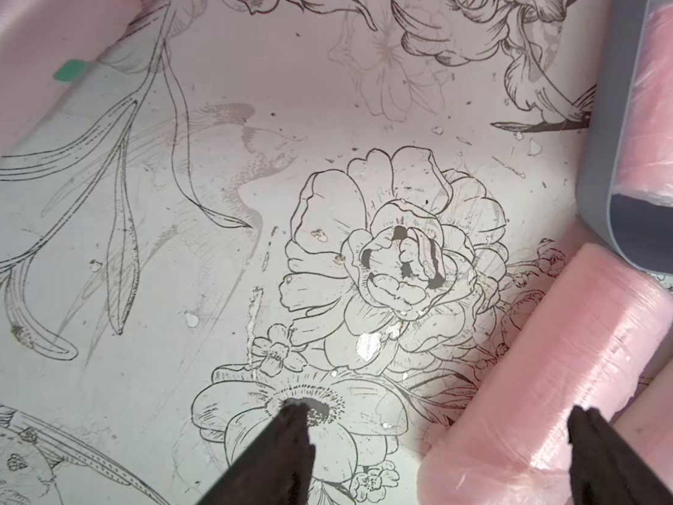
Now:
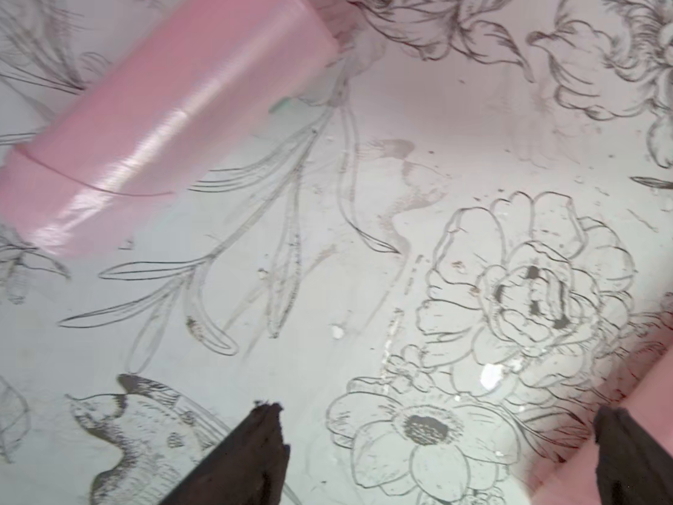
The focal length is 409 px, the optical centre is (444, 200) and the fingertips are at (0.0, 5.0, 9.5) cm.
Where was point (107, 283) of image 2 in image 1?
out of view
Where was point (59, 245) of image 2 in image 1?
out of view
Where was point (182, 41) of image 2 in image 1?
out of view
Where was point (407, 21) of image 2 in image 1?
out of view
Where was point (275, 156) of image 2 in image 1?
[92, 133]
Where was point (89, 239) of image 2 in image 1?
out of view
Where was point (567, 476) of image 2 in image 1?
[451, 438]
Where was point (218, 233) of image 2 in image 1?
[35, 226]
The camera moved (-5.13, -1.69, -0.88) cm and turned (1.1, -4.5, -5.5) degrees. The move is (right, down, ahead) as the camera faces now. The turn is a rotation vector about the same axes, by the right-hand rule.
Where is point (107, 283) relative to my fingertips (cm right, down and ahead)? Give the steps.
Same point in image 1: out of view, so can't triangulate
Estimated depth ≈ 19.1 cm
Right of the camera ≈ -15.7 cm
Down from the camera ≈ 3.7 cm
Offset = (right, down, depth) - fingertips = (-15.7, 3.7, 19.1) - (0.0, 5.0, 9.5) = (-15.7, -1.3, 9.6) cm
Between the fingers? no
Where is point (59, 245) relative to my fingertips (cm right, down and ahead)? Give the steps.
Same point in image 1: out of view, so can't triangulate
Estimated depth ≈ 14.5 cm
Right of the camera = (x - centre x) · depth / focal length = (59 - 444) · 14.5 / 409 = -13.6 cm
Down from the camera = (y - centre y) · depth / focal length = (245 - 200) · 14.5 / 409 = 1.6 cm
Offset = (right, down, depth) - fingertips = (-13.6, 1.6, 14.5) - (0.0, 5.0, 9.5) = (-13.6, -3.4, 5.0) cm
Between the fingers? no
